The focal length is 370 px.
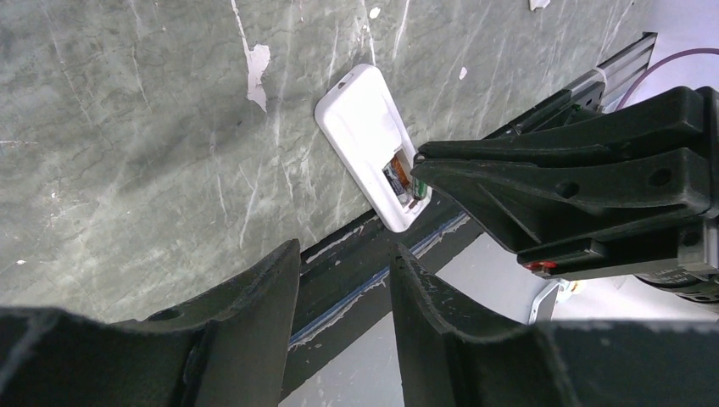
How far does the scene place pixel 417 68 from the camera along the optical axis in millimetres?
257

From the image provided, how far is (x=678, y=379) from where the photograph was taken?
1.22 inches

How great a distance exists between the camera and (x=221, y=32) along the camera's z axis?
167 mm

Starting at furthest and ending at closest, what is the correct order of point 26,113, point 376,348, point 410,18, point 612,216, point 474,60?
point 376,348 > point 474,60 > point 410,18 > point 612,216 > point 26,113

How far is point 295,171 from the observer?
224 millimetres

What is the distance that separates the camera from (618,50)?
1.617 ft

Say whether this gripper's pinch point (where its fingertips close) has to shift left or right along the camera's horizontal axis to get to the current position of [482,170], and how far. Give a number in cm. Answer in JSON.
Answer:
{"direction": "right", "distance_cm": 6.9}

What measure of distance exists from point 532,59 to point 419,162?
233mm

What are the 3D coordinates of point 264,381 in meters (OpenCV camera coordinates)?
(-0.023, 0.042, 0.087)

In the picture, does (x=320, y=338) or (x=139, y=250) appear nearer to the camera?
(x=139, y=250)

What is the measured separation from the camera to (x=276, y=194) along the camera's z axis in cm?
22.3

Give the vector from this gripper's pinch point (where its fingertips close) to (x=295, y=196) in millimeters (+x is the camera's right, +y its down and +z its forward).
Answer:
(-34, -23, 83)

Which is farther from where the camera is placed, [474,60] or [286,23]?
[474,60]

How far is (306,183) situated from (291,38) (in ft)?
0.280

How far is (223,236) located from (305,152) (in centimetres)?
6.9

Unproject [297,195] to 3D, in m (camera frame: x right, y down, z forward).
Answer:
(-0.039, -0.007, 0.233)

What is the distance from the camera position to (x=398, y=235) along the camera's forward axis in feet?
1.049

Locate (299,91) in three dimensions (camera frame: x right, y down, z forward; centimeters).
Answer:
(-3.3, -6.4, 20.5)

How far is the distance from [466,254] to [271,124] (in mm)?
295

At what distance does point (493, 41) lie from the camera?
30.2 cm

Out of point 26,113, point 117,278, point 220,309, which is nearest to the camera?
point 220,309

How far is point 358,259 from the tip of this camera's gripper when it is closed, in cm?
15.0

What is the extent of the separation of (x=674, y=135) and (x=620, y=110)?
25 millimetres

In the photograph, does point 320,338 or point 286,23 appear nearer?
point 286,23

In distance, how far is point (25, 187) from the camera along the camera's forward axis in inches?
5.65

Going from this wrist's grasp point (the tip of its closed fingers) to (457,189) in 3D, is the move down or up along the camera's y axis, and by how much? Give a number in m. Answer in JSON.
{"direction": "up", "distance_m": 0.027}

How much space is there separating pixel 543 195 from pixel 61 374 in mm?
177
